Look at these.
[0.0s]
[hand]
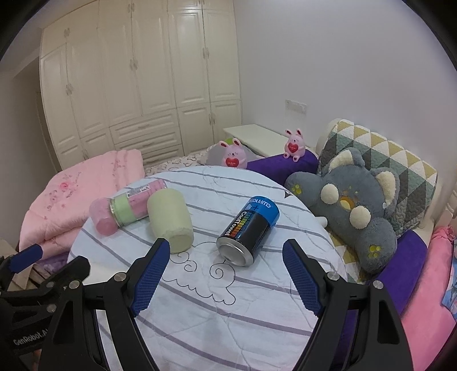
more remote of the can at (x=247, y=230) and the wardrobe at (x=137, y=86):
wardrobe
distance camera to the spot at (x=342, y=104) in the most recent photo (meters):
0.81
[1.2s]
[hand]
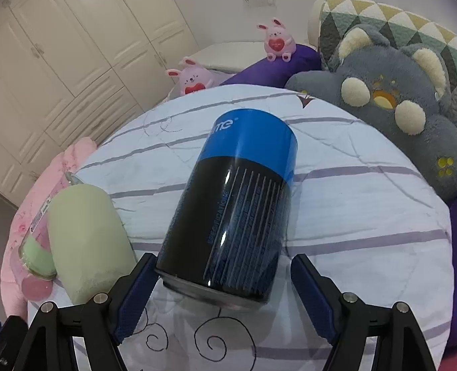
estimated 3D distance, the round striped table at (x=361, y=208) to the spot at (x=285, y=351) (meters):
0.11
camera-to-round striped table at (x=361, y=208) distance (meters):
0.12
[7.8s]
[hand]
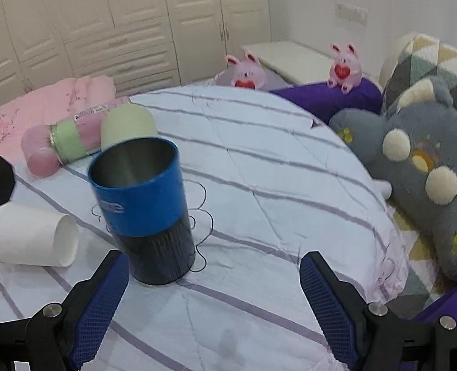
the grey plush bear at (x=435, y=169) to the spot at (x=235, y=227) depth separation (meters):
0.27
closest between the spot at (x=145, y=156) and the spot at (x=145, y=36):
spot at (x=145, y=156)
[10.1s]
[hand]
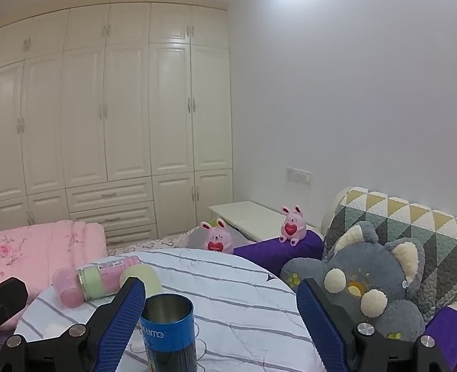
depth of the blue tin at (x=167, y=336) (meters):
0.21
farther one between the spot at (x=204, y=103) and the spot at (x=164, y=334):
spot at (x=204, y=103)
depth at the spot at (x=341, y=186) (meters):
1.22
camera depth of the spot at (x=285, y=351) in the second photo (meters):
0.09
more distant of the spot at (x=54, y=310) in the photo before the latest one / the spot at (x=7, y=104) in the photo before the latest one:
spot at (x=7, y=104) in the photo before the latest one
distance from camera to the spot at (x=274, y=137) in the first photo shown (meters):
1.47
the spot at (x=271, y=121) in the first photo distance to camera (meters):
1.56
